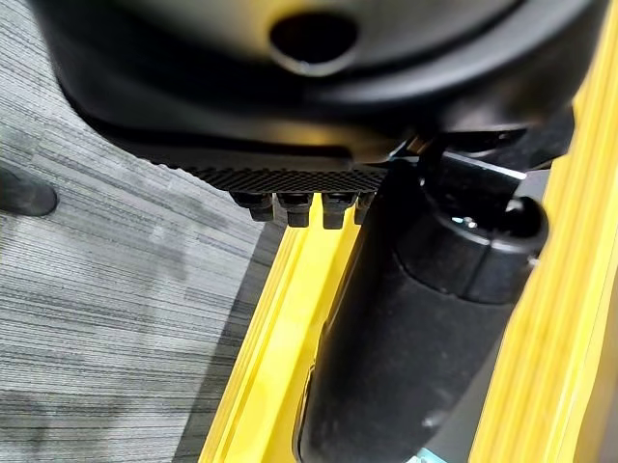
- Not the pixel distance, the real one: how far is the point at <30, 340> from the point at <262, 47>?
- 649 mm
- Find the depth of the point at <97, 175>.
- 495 mm
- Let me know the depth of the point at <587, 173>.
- 250 mm
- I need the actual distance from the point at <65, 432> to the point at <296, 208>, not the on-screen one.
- 631 mm
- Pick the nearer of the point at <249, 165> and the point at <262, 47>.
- The point at <262, 47>
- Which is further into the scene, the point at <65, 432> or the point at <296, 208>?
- The point at <65, 432>
